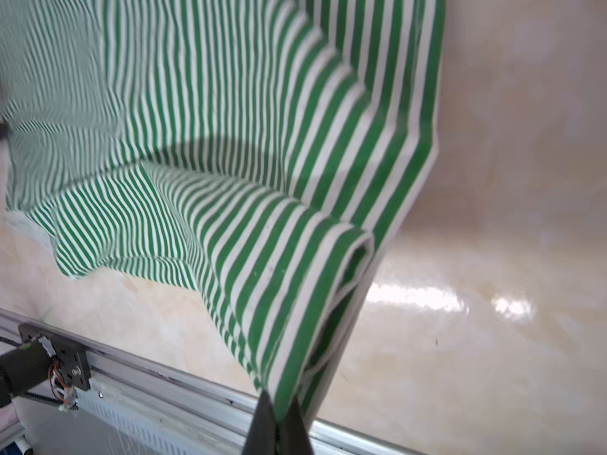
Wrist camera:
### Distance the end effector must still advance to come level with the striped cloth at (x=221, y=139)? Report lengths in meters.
0.140 m

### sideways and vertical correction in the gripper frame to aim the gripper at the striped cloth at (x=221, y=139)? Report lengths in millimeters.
left 35 mm; up 63 mm

